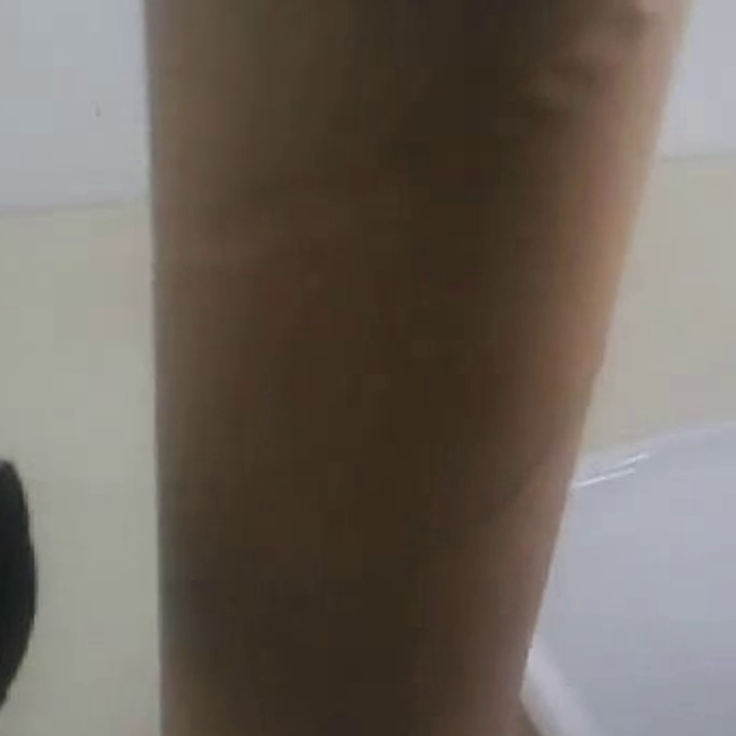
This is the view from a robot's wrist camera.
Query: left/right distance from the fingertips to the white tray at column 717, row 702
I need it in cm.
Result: It comes to 7.1 cm to the right.
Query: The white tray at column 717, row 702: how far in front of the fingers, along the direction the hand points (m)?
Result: Looks like 0.140 m.
